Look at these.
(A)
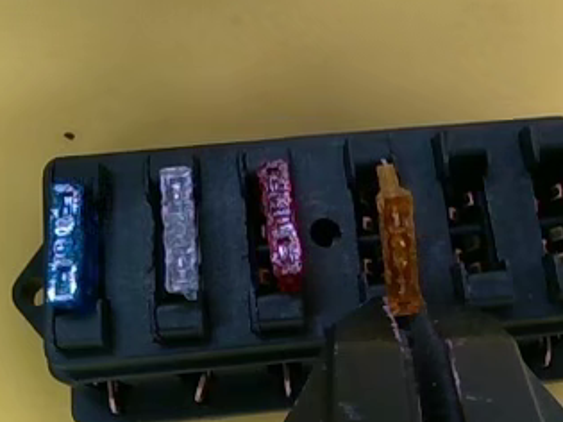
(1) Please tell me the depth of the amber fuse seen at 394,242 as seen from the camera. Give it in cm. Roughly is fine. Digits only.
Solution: 11
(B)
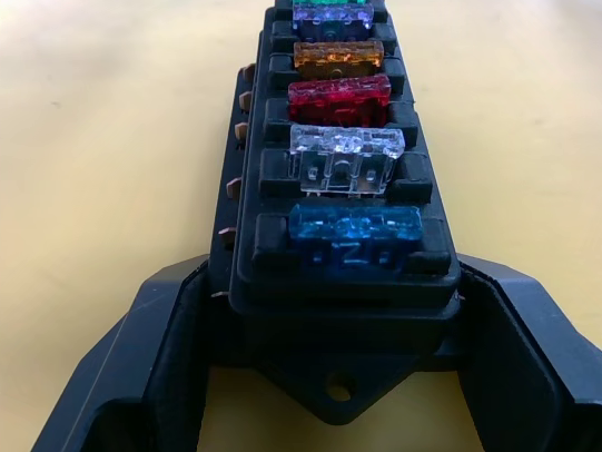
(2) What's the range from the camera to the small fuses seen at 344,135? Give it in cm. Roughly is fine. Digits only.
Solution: 9
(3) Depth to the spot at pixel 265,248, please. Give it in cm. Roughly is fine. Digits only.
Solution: 7
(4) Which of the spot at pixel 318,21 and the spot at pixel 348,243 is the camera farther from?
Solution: spot at pixel 318,21
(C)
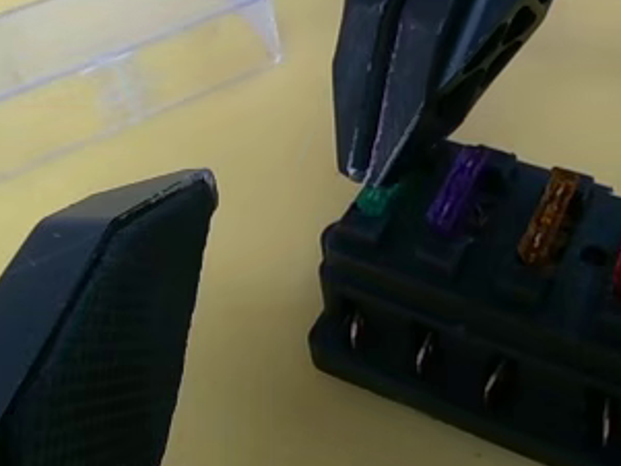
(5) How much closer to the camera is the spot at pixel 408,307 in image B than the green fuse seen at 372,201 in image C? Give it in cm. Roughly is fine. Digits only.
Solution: 7
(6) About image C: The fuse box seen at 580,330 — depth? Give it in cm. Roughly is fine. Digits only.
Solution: 13
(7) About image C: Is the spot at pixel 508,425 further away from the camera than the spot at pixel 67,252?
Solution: Yep
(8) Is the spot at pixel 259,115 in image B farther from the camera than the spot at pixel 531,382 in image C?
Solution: Nope
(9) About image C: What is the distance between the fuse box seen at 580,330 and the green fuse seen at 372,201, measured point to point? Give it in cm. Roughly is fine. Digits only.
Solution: 4
